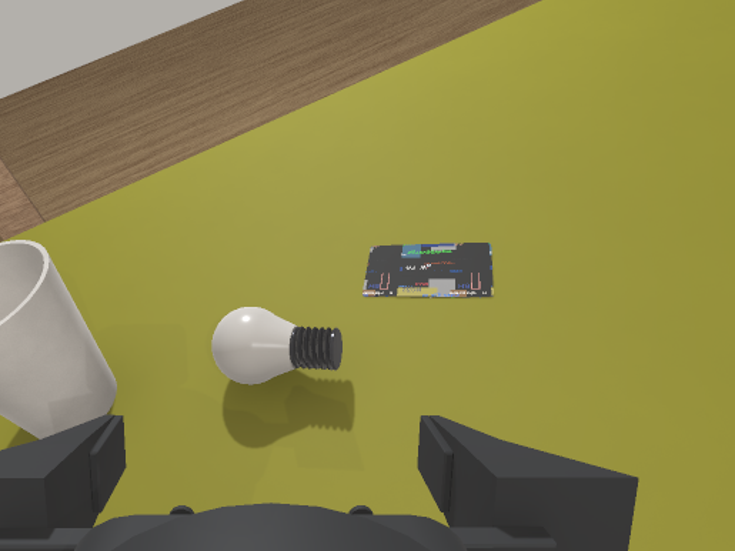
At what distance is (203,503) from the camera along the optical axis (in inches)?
10.49

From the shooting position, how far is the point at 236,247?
16.80 inches

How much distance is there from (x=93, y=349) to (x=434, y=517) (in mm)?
221

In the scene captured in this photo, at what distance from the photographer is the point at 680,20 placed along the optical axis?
0.599 meters

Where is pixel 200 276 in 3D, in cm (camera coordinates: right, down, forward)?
(-13.8, 0.1, 40.6)

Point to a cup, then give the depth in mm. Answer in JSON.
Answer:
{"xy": [20, 353], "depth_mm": 243}

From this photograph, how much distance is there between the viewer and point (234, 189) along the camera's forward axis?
19.48 inches

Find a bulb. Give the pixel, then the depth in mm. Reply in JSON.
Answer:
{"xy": [271, 346], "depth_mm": 293}

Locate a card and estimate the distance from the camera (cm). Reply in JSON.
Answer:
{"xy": [430, 270], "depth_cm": 37.6}

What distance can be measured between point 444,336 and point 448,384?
3.6cm

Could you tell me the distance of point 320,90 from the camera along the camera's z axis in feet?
9.115

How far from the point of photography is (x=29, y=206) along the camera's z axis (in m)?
2.124

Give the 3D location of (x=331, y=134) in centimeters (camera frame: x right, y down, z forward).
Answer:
(-4.1, -14.6, 54.3)

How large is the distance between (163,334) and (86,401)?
7.9 cm

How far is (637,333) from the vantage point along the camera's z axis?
320 millimetres

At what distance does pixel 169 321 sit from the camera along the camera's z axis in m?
0.372
